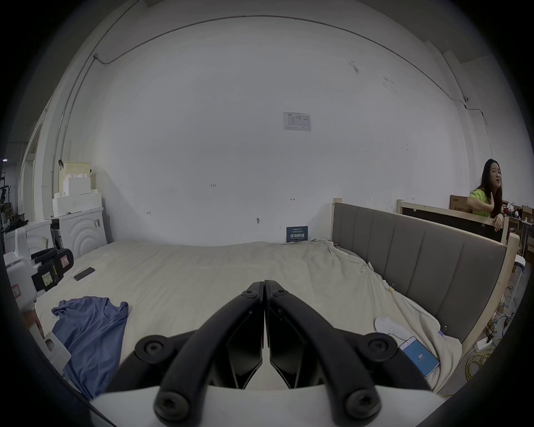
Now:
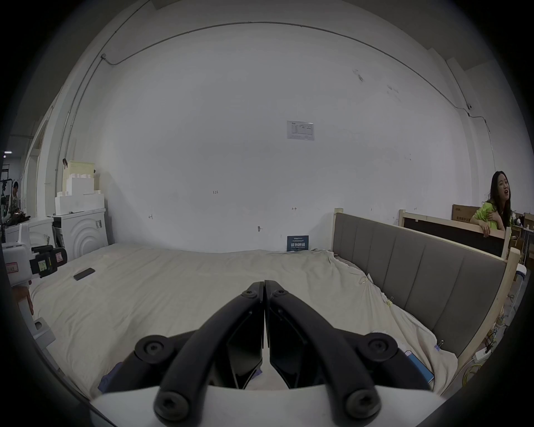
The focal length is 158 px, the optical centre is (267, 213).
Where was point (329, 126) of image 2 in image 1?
[326, 116]
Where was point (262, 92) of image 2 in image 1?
[257, 84]
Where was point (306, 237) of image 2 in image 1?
[305, 227]
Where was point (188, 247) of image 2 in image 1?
[187, 241]
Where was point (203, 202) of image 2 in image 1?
[201, 196]
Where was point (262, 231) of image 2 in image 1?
[261, 222]
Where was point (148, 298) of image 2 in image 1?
[150, 294]
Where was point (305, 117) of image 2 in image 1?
[301, 108]
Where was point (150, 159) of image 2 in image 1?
[146, 155]
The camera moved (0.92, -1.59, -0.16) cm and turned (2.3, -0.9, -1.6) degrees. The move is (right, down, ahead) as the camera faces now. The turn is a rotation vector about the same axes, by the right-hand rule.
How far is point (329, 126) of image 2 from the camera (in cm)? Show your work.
Match in image 1: (326, 116)
Lens distortion: too large to triangulate
Estimated depth ≈ 116.8 cm
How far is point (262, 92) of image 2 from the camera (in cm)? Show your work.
Match in image 1: (257, 84)
Lens distortion: too large to triangulate
Estimated depth ≈ 110.7 cm
